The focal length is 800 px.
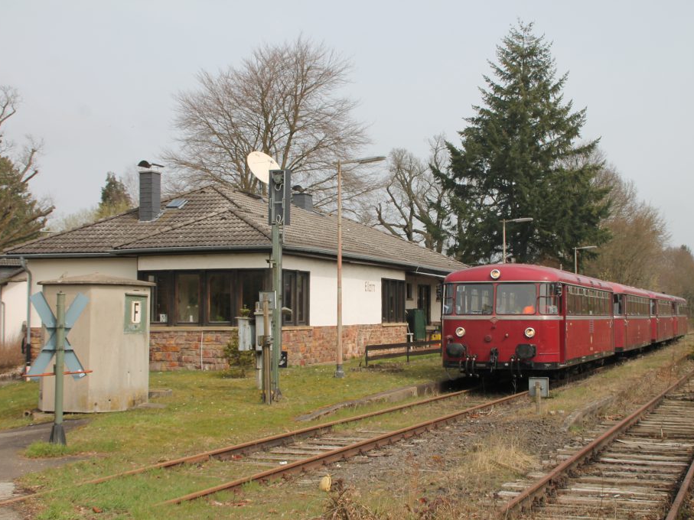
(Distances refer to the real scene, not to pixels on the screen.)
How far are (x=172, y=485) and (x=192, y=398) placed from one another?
7293 millimetres

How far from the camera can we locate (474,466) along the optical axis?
31.6ft

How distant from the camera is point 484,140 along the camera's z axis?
49.4 meters

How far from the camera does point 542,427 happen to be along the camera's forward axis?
12586 millimetres

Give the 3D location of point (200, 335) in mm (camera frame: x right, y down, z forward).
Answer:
(-4127, 2117, 22657)

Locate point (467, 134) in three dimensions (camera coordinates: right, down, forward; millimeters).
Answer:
(7493, -7851, 50105)

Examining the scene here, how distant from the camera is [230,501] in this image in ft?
26.8

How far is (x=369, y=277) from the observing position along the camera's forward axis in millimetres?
28134

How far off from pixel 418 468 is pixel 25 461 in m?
4.85

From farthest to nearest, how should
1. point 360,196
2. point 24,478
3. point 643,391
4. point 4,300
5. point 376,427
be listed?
point 360,196, point 4,300, point 643,391, point 376,427, point 24,478

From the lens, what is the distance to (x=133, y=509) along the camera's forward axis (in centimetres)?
755

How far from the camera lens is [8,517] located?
7.28m

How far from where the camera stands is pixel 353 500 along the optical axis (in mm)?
6782

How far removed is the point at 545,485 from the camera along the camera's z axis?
28.2ft

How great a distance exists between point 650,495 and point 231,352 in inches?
515

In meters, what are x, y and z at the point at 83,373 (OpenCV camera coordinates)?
(-3.56, 1.54, 10.93)

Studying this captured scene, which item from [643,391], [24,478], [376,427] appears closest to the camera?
[24,478]

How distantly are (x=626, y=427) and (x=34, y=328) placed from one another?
1917 cm

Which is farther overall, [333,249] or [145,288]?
[333,249]

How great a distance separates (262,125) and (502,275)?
1024 inches

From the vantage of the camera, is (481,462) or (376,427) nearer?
(481,462)

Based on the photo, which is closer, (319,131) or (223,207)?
(223,207)

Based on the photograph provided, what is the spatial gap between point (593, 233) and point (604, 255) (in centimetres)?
856
